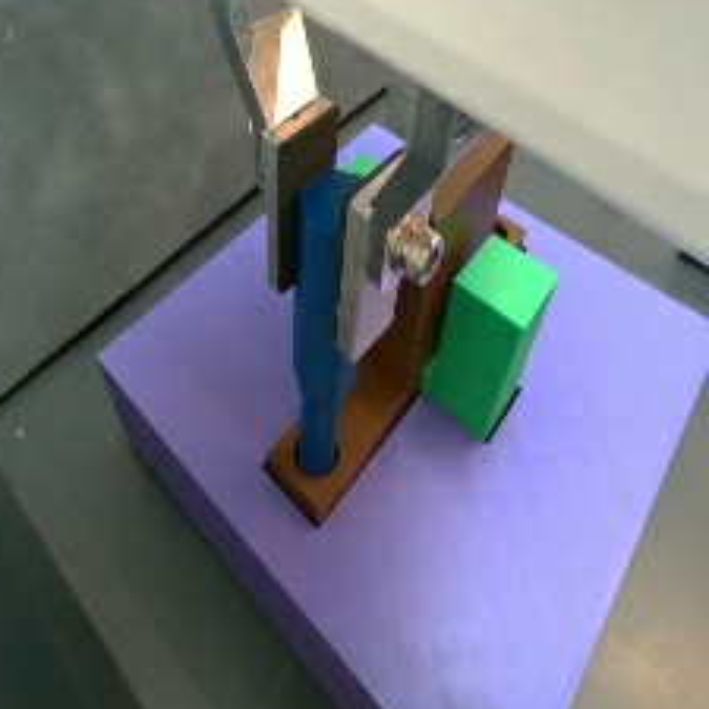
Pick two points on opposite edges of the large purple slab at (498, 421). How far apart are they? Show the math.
Physical size: about 24.1 cm
Endpoints: (265, 607), (660, 294)
Apparent size = sqrt((660 - 265)^2 + (607 - 294)^2) = 504 px
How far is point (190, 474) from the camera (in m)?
0.219
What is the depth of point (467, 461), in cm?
21.7
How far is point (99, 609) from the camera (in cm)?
24.5
